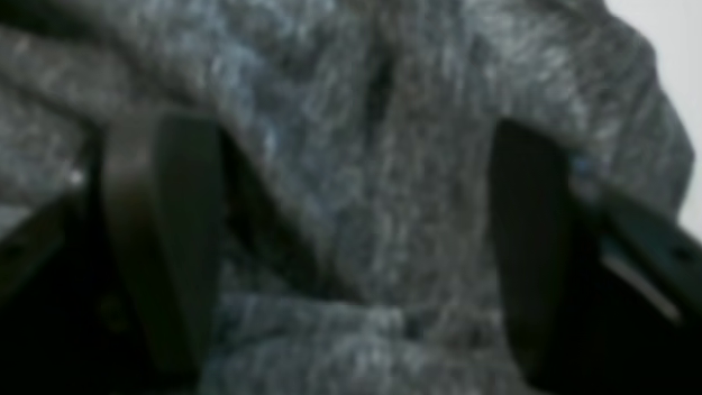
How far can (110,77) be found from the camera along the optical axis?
0.352 ft

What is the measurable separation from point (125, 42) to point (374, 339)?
65mm

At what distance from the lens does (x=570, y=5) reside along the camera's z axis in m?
0.11

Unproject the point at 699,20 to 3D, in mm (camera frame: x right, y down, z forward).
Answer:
(72, -37, 128)

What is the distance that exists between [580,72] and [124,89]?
0.08 meters

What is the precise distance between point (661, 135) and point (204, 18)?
0.268ft

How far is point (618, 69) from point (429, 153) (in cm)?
3.8

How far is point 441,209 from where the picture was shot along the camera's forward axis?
10.3 centimetres

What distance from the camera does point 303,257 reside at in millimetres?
99

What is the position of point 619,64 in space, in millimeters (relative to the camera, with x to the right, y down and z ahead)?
(48, -24, 110)

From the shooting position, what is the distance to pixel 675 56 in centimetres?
12.5

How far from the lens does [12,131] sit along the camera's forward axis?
0.11 metres

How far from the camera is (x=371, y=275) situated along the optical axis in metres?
0.10

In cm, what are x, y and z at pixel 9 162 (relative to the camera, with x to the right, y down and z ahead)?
(-5.7, -0.6, 10.3)

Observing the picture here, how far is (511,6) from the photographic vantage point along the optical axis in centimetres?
11.4

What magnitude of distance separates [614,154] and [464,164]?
2.6cm

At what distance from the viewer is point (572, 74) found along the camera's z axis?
109mm
